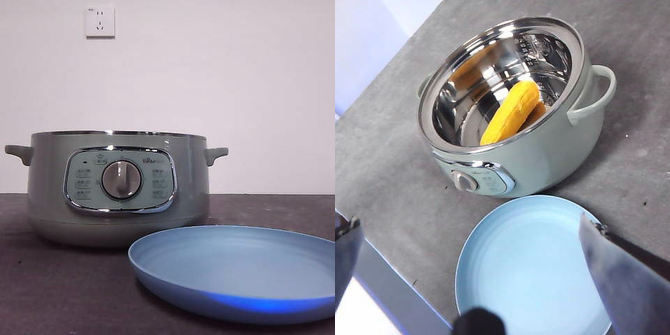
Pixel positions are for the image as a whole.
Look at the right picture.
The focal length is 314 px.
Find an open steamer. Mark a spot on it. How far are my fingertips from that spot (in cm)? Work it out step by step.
Where the fingertips would meet: at (473, 227), depth ≈ 13.4 cm
Open steamer: at (552, 152), depth ≈ 37.5 cm
Ahead = object depth − fingertip depth = 37.5 − 13.4 = 24.1 cm
Right of the fingertips ≈ 9.4 cm
Down from the fingertips ≈ -4.3 cm
Total distance = √(ahead² + right² + down²) = √(24.1² + 9.4² + (-4.3)²) = 26.2 cm
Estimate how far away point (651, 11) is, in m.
0.543
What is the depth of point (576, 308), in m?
0.347
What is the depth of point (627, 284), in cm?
9.7
